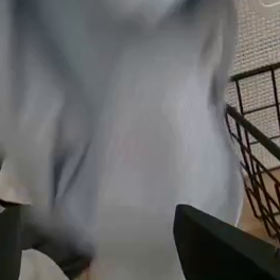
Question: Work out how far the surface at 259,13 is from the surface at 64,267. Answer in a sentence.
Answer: Between the surface at 259,13 and the surface at 64,267, the distance is 10.9 in.

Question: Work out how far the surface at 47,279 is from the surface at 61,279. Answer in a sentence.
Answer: Between the surface at 47,279 and the surface at 61,279, the distance is 0.5 in.

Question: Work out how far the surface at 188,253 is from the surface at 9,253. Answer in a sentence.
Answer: Between the surface at 188,253 and the surface at 9,253, the distance is 1.9 in.

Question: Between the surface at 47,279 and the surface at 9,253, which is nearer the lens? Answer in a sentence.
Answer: Weighing the surface at 9,253 against the surface at 47,279 for camera distance, the nearer is the surface at 9,253.

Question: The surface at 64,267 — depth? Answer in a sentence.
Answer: From the viewpoint of this photo, the surface at 64,267 is 12.3 in away.

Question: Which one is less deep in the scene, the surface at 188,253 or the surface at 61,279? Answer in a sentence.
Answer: Of the surface at 61,279 and the surface at 188,253, the one nearer the lens is the surface at 188,253.

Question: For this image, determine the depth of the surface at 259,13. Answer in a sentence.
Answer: Along the camera's viewing axis, the surface at 259,13 is 12.1 in out.

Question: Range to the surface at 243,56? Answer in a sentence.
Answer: In this image, the depth of the surface at 243,56 is roughly 12.6 in.

